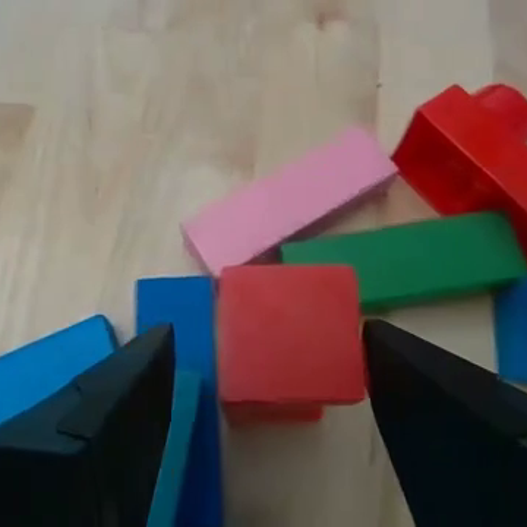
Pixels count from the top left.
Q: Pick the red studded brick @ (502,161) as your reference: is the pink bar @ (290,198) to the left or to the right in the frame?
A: left
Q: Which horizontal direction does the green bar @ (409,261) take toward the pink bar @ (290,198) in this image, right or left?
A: left
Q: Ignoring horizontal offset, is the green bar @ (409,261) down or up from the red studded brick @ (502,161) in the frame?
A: down
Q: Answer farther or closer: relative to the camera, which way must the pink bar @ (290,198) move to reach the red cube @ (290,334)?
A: closer
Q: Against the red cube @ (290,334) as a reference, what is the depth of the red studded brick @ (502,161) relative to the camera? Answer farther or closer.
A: farther
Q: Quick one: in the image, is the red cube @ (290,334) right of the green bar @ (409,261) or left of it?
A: left
